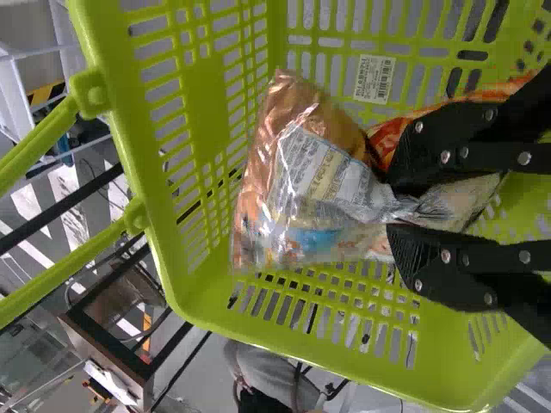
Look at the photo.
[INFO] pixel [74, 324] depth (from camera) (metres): 1.04
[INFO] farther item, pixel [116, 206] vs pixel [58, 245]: pixel [58, 245]
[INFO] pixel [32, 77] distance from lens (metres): 1.66
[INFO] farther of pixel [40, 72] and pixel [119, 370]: pixel [40, 72]
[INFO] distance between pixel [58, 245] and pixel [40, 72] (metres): 2.95
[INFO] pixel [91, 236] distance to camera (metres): 3.24
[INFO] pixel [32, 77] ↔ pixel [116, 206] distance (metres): 1.13
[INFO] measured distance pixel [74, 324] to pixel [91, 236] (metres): 2.47
